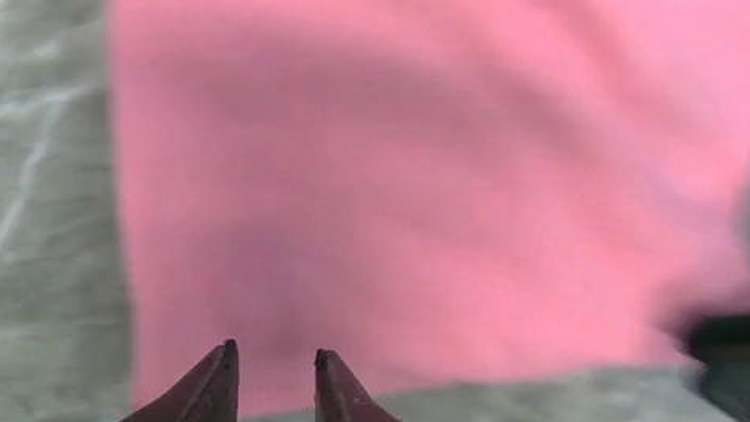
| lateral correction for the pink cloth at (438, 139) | Right |
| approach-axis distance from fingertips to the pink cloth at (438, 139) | 6.3 centimetres |
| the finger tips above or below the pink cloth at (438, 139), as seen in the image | Below |
